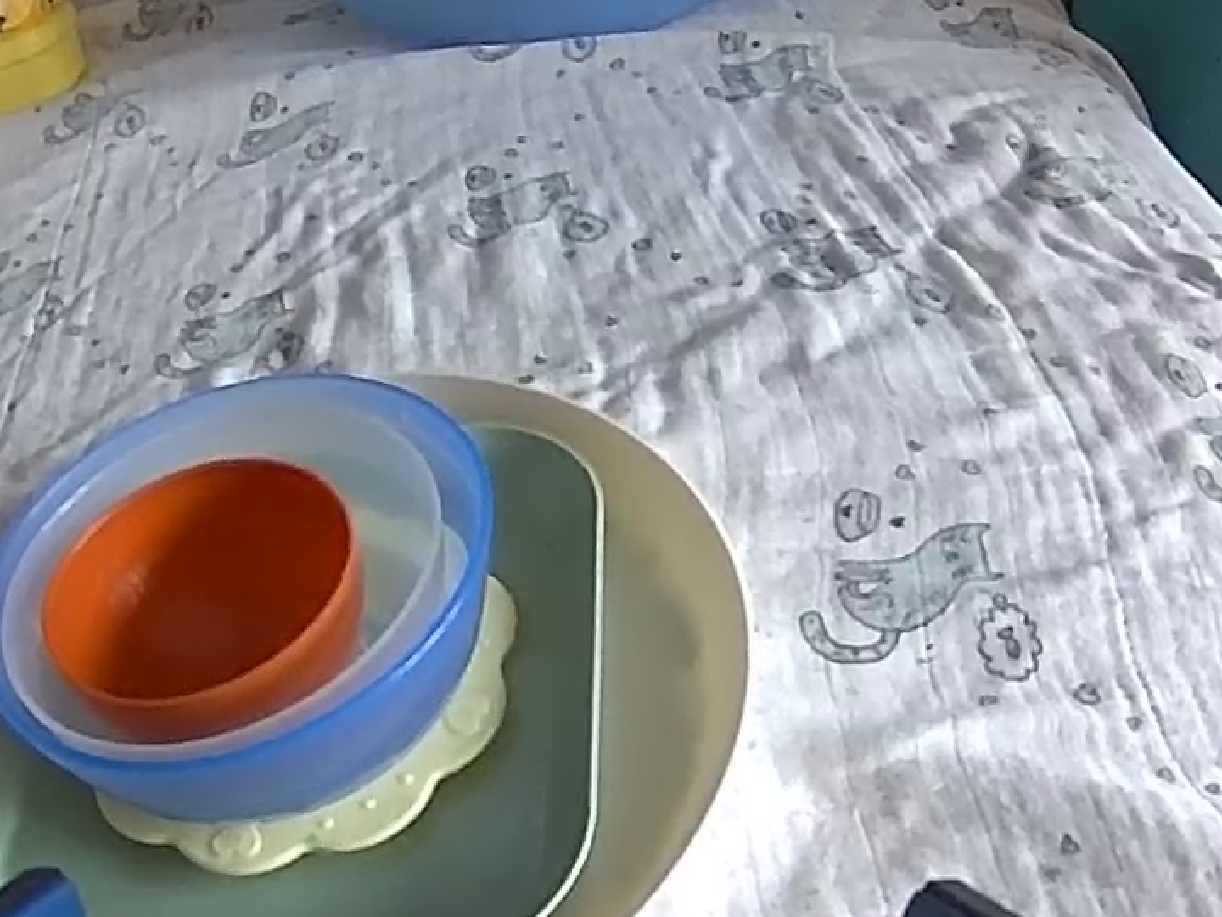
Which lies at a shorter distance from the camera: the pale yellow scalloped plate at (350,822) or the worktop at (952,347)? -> I'd say the pale yellow scalloped plate.
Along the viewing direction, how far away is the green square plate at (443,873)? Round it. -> 0.23 m, roughly.
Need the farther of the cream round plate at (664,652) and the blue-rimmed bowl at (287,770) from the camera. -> Farther: the cream round plate
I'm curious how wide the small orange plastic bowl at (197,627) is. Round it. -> Somewhere near 0.07 m.
